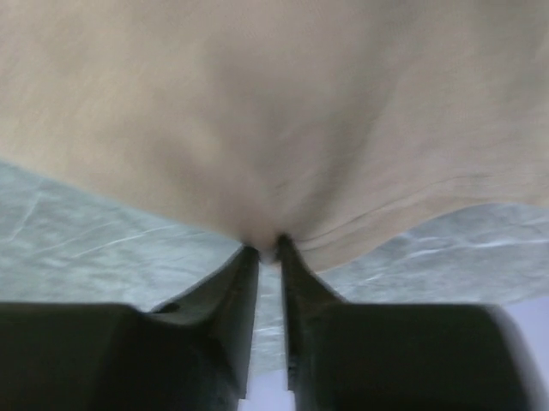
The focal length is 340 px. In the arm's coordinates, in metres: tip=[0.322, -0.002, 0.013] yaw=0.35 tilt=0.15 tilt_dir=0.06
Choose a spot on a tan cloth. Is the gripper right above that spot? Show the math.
Tan cloth: pixel (340, 123)
Where the gripper would land: (268, 244)
Error right in the picture ≈ 0.024 m
Error up in the picture ≈ 0.065 m
Picture right, in the arm's axes = (cos(yaw), sin(yaw)) = (cos(0.35), sin(0.35)) = (0.939, 0.343)
Picture up, in the arm's axes = (-sin(yaw), cos(yaw)) = (-0.343, 0.939)
Move = error right × picture right + error up × picture up = 0.024 × (0.939, 0.343) + 0.065 × (-0.343, 0.939) = (0.000, 0.069) m
Goal = tip + move = (0.322, -0.002) + (0.000, 0.069) = (0.322, 0.067) m
Length of the move = √(0.000² + 0.069²) = 0.069 m
Lined up (within 0.02 m)? 0.069 ≥ 0.02, so no
